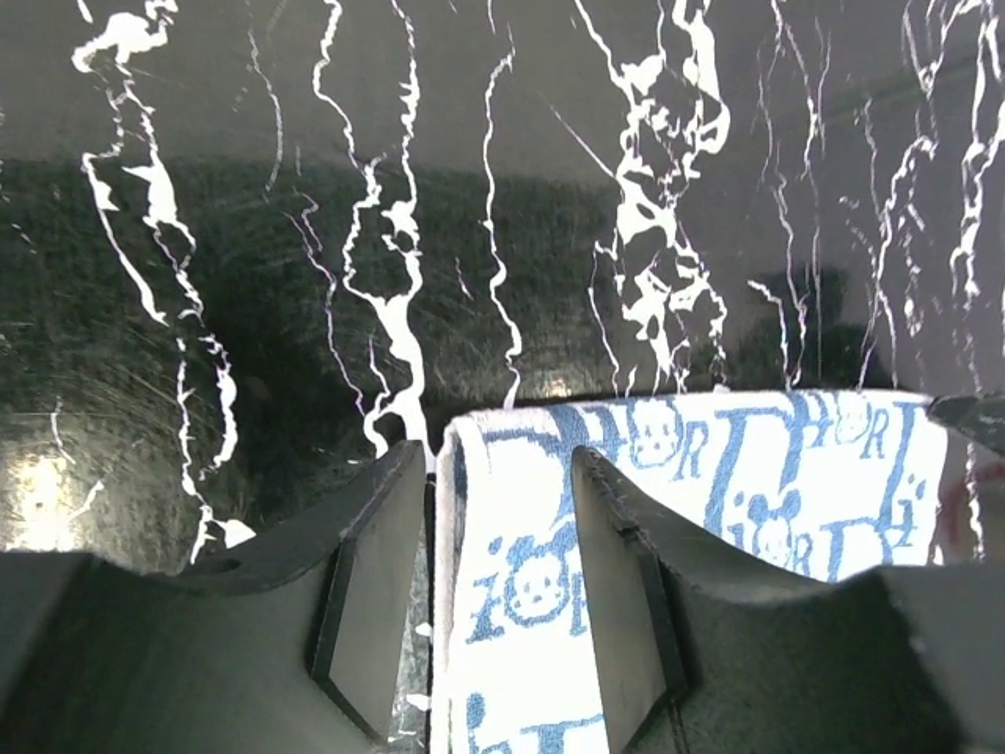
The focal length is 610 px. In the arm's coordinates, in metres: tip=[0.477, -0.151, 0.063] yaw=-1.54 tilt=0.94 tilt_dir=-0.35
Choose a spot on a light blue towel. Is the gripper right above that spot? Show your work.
Light blue towel: at (814, 479)
Where the gripper would land: (447, 447)
Gap right in the picture ≈ 0.169 m
Gap up in the picture ≈ -0.022 m
Picture right, in the arm's axes = (cos(yaw), sin(yaw)) = (cos(-1.54), sin(-1.54)) = (0.031, -1.000)
Picture up, in the arm's axes = (-sin(yaw), cos(yaw)) = (1.000, 0.031)
Move = gap right × picture right + gap up × picture up = 0.169 × (0.031, -1.000) + (-0.022) × (1.000, 0.031) = (-0.017, -0.170) m
Goal = tip + move = (0.477, -0.151) + (-0.017, -0.170) = (0.460, -0.321) m
Length of the move = √((-0.017)² + (-0.170)²) = 0.171 m
Lined up (within 0.02 m)? 0.171 ≥ 0.02, so no
